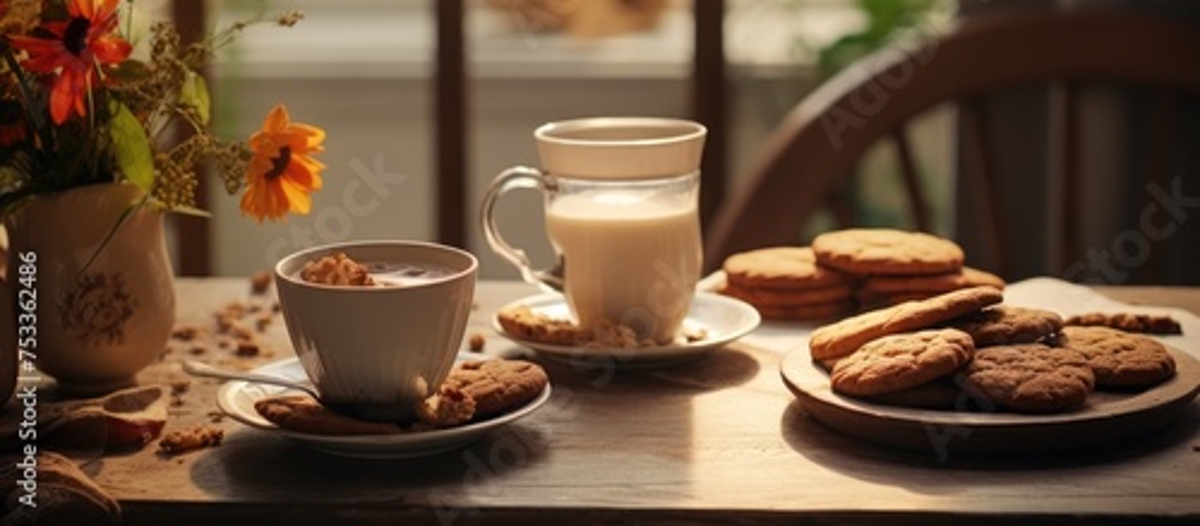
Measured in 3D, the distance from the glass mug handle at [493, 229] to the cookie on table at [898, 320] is 0.24 metres.
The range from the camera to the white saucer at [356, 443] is 1.32 metres.
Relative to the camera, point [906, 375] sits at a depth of 1.33 metres.
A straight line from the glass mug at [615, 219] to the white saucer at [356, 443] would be 0.22 metres long.
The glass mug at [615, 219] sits 1.48 metres from the camera.
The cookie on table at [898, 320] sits 1.40 metres from the camera.
